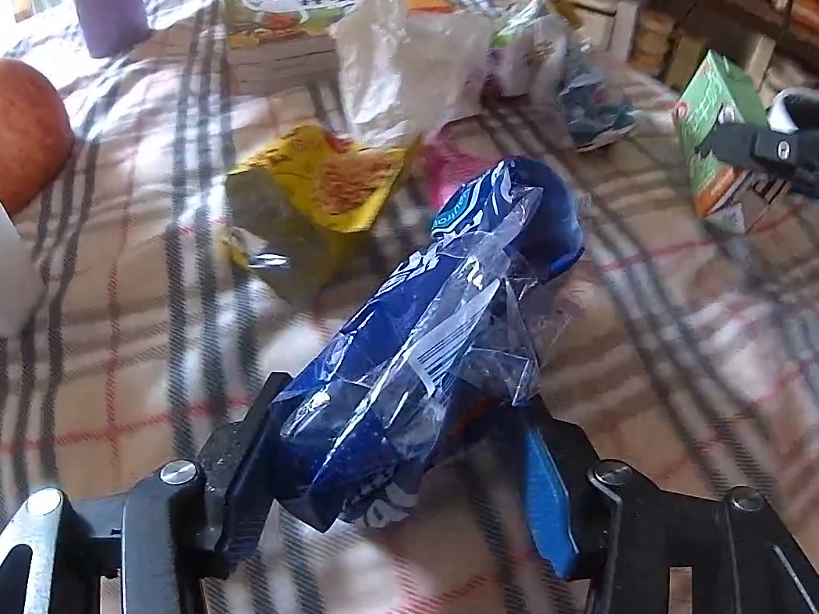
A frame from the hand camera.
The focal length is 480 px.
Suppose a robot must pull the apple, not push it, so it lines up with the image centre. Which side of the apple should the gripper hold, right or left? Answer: right
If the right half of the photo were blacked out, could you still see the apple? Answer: yes
